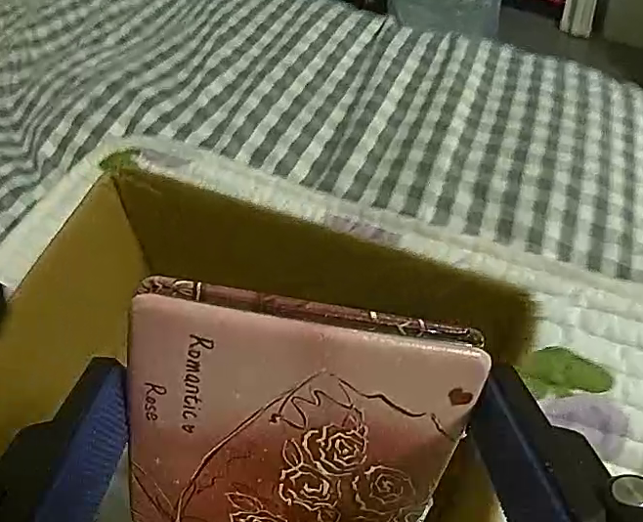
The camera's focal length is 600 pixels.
Q1. How far would I have to move to get from the point at (64, 282) to the point at (403, 282) in a straight line? In cm, please. Answer in a sentence.
A1. Measured point to point, the point at (64, 282) and the point at (403, 282) are 13.8 cm apart.

Q2. How far does the point at (403, 282) lie from the point of view of this shot? In cm, please. Answer in a sentence.
A2. By my estimate, the point at (403, 282) is 22.6 cm from the camera.

Q3. Estimate, in the real 3D scene, the distance from the point at (64, 357) to the point at (639, 118). In cm, please. Answer in a sentence.
A3. The direct distance between the point at (64, 357) and the point at (639, 118) works out to 40.0 cm.

Q4. Tell me the distance from the viewpoint to the point at (276, 242). In cm, please. Answer in a sentence.
A4. Seen from the camera, the point at (276, 242) lies at a depth of 24.2 cm.

Q5. Length of the straight line joining the point at (42, 518) and the point at (347, 366)? In cm, please. Answer in a sentence.
A5. The actual distance between the point at (42, 518) and the point at (347, 366) is close to 5.7 cm.

Q6. I wonder if the point at (64, 282) is further away from the camera than the point at (639, 118).
A6. No.

Q7. Tell me how far into the scene the point at (42, 518) sits, measured from the camera. In cm, please. Answer in a sentence.
A7. The picture puts the point at (42, 518) at a depth of 7.1 cm.

